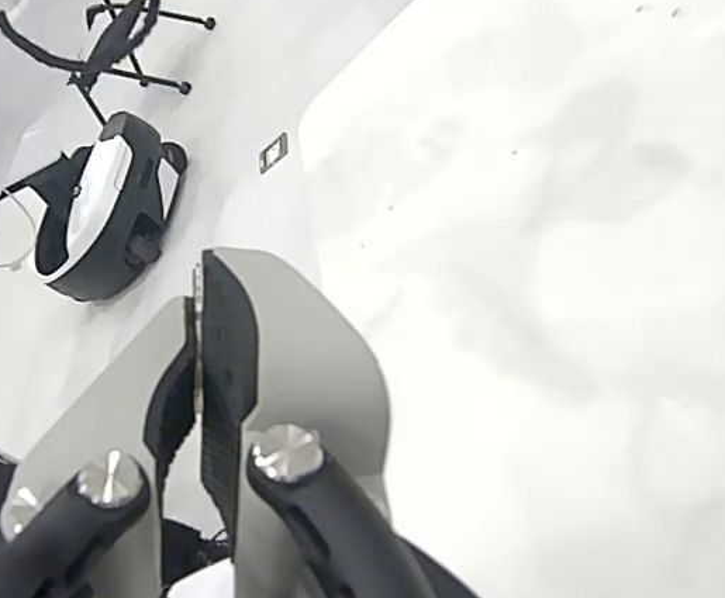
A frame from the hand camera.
How far from the camera would you say pixel x=141, y=232 is? Answer in metres. Return JSON.
Answer: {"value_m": 1.806}
Which of pixel x=338, y=434 and pixel x=438, y=85 is at the greater distance from the camera? Return JSON.
Answer: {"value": "pixel x=438, y=85"}
Work out how far pixel x=338, y=434 is from pixel x=553, y=390. Answer in metres. Return JSON.
Answer: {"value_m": 0.248}
Estimate depth: pixel x=553, y=390. Answer in metres. Return JSON.
Answer: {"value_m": 0.327}
Distance to pixel x=401, y=242 exceeds distance to pixel x=7, y=508 by how much? Answer in metres. Return JSON.
Answer: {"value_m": 0.366}
Find the depth of pixel x=151, y=276. Answer in metres. Return JSON.
Answer: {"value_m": 1.912}
Estimate the distance that separates pixel x=438, y=85 and pixel x=151, y=276. Answer in metres. Return JSON.
Answer: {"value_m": 1.558}
Give the 3D distance separating pixel x=7, y=508 and pixel x=141, y=232. Answer in metres. Return JSON.
Answer: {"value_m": 1.827}
